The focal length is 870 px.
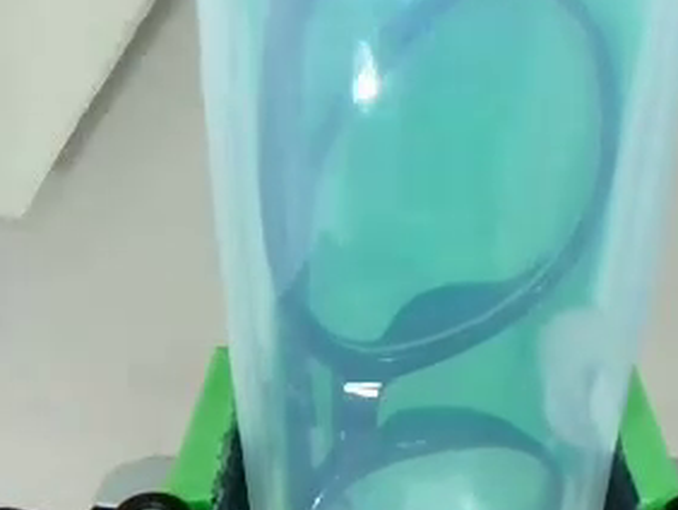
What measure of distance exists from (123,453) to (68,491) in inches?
1.92

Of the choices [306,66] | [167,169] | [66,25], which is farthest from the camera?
[167,169]

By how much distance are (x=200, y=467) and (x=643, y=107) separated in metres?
0.076

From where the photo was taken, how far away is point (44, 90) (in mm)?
281

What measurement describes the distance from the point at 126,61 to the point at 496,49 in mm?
246

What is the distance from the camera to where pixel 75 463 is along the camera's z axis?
1.399ft

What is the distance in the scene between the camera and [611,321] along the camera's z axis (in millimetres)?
112

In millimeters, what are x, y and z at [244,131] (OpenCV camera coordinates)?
(-12, -15, 108)

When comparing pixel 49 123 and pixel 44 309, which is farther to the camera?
pixel 44 309

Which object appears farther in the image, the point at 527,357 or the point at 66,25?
the point at 66,25

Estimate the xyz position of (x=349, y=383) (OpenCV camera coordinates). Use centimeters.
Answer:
(0.1, 1.7, 11.7)

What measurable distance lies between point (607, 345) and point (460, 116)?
38mm

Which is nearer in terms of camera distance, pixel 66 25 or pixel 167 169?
pixel 66 25

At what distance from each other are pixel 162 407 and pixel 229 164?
0.313 metres

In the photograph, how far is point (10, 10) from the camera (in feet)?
0.834

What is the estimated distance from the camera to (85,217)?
0.353 metres

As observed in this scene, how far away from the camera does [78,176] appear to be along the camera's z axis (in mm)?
343

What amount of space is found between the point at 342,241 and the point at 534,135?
0.027 m

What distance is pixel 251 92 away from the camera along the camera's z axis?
10.5cm

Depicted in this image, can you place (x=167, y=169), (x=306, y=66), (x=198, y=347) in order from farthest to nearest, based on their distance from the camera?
(x=198, y=347), (x=167, y=169), (x=306, y=66)

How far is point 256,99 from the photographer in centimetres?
10.5

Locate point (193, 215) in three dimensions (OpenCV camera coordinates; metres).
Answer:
(-0.059, -0.016, 0.350)

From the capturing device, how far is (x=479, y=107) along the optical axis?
101 millimetres
